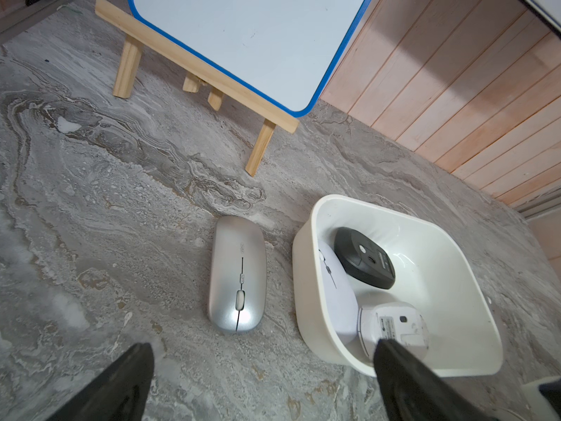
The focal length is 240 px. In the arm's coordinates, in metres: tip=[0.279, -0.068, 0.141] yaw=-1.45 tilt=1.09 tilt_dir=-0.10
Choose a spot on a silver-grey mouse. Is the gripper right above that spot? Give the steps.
Silver-grey mouse: at (238, 281)
Where the gripper would land: (202, 364)
Offset right in the image ≈ 0.020 m
Offset up in the image ≈ 0.061 m
Image right, in the arm's axes = (cos(yaw), sin(yaw)) = (cos(-1.45), sin(-1.45)) = (0.121, -0.993)
Image up, in the arm's axes = (-sin(yaw), cos(yaw)) = (0.993, 0.121)
Move = offset right × image right + offset up × image up = 0.020 × (0.121, -0.993) + 0.061 × (0.993, 0.121) = (0.063, -0.012) m
Target = tip + move = (0.279, -0.068) + (0.063, -0.012) = (0.342, -0.080) m
Distance to move = √(0.063² + (-0.012)²) = 0.064 m
Lined up (within 0.02 m)? 0.064 ≥ 0.02, so no
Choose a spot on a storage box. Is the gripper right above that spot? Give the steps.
Storage box: at (437, 284)
Where the gripper would land: (202, 364)
Offset right in the image ≈ 0.303 m
Offset up in the image ≈ 0.093 m
Image right, in the arm's axes = (cos(yaw), sin(yaw)) = (cos(-1.45), sin(-1.45)) = (0.121, -0.993)
Image up, in the arm's axes = (-sin(yaw), cos(yaw)) = (0.993, 0.121)
Move = offset right × image right + offset up × image up = 0.303 × (0.121, -0.993) + 0.093 × (0.993, 0.121) = (0.129, -0.290) m
Target = tip + move = (0.279, -0.068) + (0.129, -0.290) = (0.408, -0.358) m
Distance to move = √(0.129² + (-0.290)²) = 0.317 m
Lined up (within 0.02 m)? 0.317 ≥ 0.02, so no
